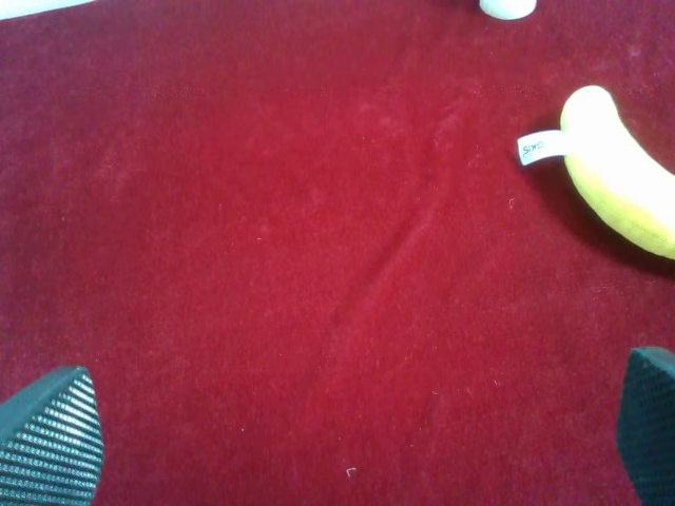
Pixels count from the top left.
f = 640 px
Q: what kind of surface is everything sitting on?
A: it's a deep red, velvety-looking cloth.
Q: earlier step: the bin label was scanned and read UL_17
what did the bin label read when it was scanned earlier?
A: the bin label read UL_17.
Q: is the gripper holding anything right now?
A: nothing, it's empty
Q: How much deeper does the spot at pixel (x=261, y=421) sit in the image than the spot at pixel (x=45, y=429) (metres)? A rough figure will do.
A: approx. 0.27 meters
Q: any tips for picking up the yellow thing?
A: grip it gently around the middle of its curved body rather than by the little white tag.
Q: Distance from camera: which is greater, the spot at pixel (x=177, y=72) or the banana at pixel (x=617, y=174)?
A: the spot at pixel (x=177, y=72)
